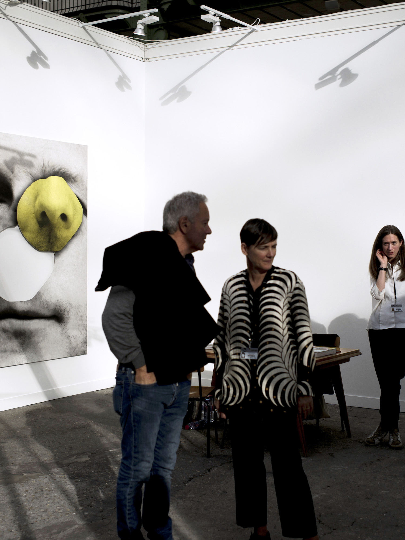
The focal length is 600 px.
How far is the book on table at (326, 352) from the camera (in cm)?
507.4
